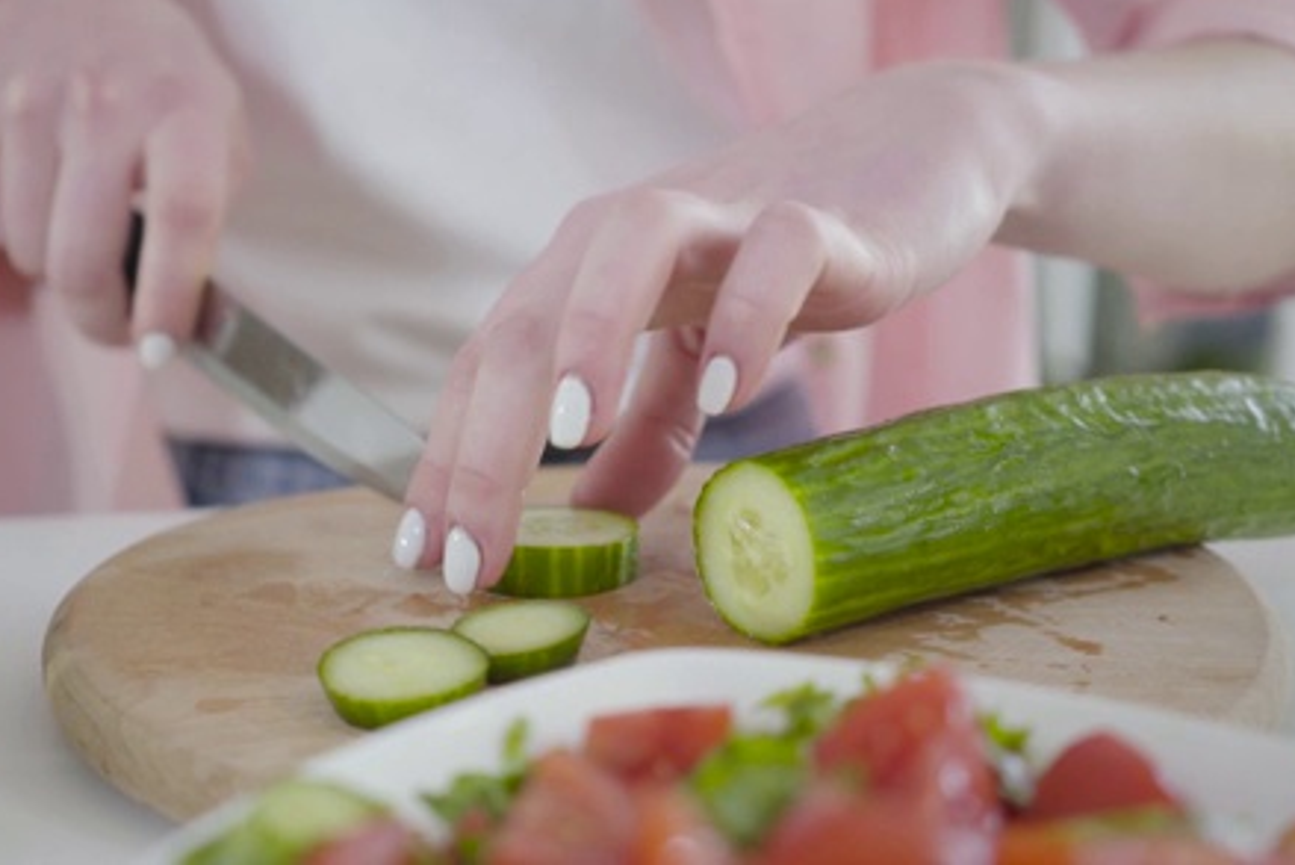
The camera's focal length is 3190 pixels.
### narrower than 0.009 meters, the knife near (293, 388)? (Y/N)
N

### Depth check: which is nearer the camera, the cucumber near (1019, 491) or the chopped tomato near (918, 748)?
the chopped tomato

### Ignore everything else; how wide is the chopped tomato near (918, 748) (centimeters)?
3.1 centimeters

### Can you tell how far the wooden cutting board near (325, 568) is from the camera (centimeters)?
80.2 centimeters

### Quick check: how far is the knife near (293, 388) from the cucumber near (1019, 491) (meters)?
0.197 meters

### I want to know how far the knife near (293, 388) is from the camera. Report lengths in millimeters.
842 millimeters

